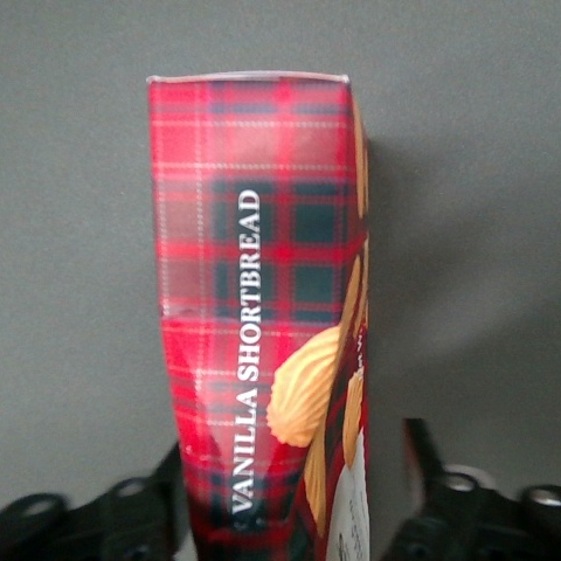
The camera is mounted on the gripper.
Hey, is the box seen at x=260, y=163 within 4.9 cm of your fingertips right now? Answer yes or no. no
